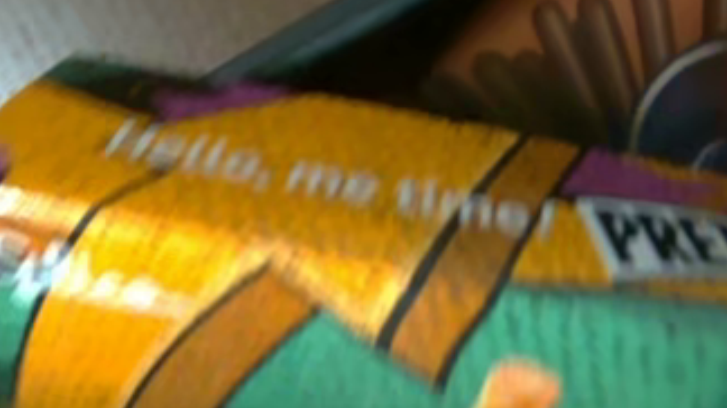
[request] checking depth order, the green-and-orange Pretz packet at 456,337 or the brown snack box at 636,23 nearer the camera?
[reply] the green-and-orange Pretz packet
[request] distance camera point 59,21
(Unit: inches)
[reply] roughly 6.1 inches
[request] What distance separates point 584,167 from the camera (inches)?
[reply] roughly 2.6 inches
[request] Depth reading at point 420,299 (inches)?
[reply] roughly 2.2 inches
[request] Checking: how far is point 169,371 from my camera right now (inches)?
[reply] roughly 2.3 inches
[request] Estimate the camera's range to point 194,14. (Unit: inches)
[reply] roughly 6.1 inches
